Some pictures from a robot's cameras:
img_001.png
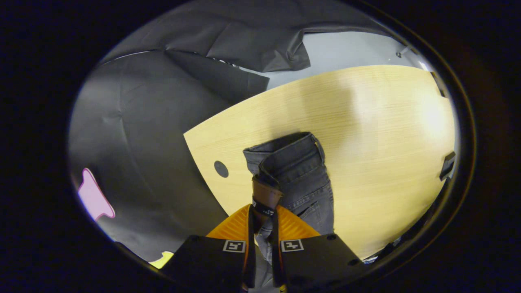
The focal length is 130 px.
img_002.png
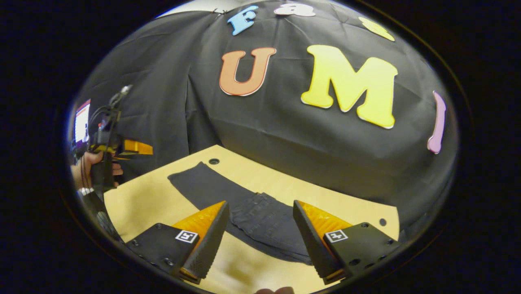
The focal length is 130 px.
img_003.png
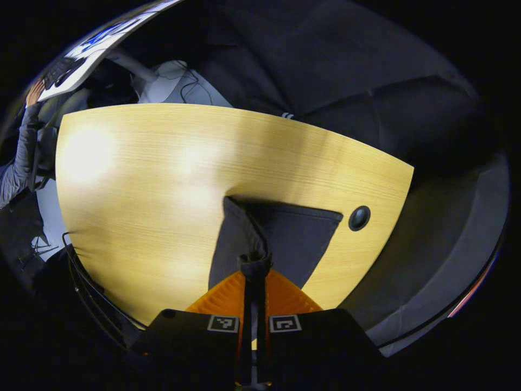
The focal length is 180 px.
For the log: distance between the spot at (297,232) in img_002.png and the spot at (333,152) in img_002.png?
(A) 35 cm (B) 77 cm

(A)

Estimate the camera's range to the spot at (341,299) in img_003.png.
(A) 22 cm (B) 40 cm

(B)

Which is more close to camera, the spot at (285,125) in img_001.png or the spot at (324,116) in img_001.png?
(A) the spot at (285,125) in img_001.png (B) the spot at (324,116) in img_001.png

(B)

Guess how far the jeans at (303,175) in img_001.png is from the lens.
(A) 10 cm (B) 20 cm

(B)

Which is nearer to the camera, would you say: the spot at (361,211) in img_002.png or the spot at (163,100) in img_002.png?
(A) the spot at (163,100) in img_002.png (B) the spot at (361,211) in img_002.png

(B)

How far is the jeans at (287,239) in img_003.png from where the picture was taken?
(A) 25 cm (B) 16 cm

(A)

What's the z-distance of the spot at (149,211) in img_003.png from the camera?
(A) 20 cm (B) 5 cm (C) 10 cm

(A)

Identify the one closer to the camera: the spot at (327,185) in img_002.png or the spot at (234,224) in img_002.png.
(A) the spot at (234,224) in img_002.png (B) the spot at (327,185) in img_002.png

(A)

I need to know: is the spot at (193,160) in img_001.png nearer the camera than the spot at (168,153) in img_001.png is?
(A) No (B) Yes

(A)

